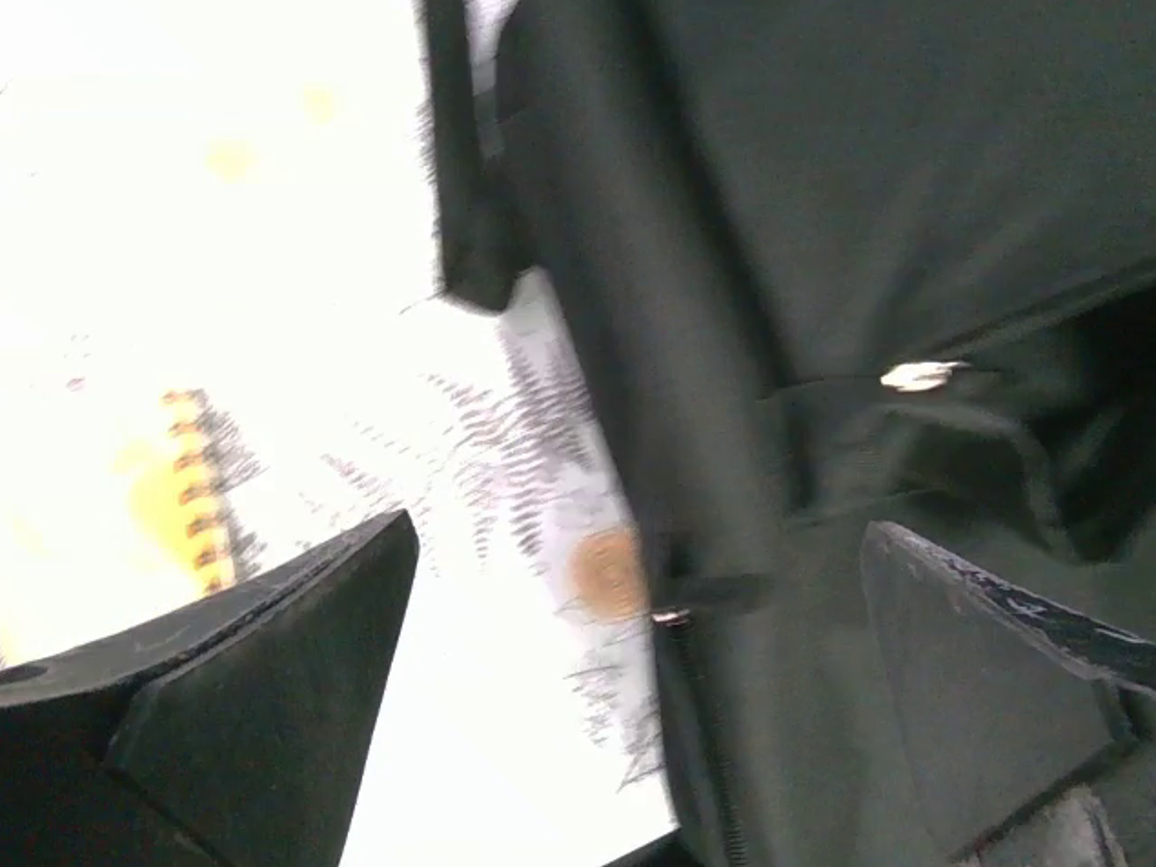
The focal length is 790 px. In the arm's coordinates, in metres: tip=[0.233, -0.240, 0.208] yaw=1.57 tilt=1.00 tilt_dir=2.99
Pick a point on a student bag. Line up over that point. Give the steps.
Student bag: at (994, 232)
Where the gripper would land: (537, 533)
Error right in the image ≈ 0.101 m
Error up in the image ≈ 0.079 m
Image right, in the arm's axes = (cos(yaw), sin(yaw)) = (cos(1.57), sin(1.57)) = (0.001, 1.000)
Image up, in the arm's axes = (-sin(yaw), cos(yaw)) = (-1.000, 0.001)
Move = error right × image right + error up × image up = 0.101 × (0.001, 1.000) + 0.079 × (-1.000, 0.001) = (-0.079, 0.101) m
Target = tip + move = (0.233, -0.240) + (-0.079, 0.101) = (0.154, -0.139) m
Distance to move = √((-0.079)² + 0.101²) = 0.128 m
Lined up before moving (within 0.02 m)? 0.128 ≥ 0.02, so no
